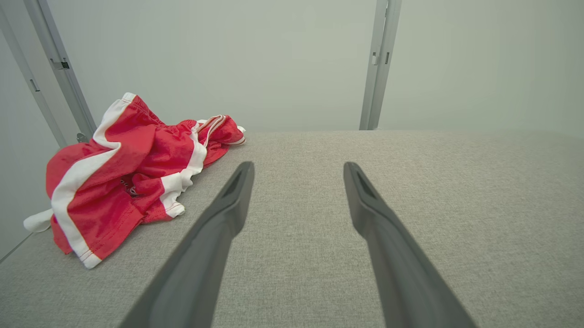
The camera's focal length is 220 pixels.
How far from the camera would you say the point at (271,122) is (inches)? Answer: 28.6 inches from the camera.
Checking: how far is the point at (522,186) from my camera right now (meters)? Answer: It's roughly 0.297 meters from the lens.
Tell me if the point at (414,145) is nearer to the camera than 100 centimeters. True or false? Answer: true
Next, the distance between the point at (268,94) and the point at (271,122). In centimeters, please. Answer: Around 8.8 centimeters, point to point.
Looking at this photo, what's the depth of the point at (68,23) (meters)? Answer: Close to 0.553 meters.
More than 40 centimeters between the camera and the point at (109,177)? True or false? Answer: false
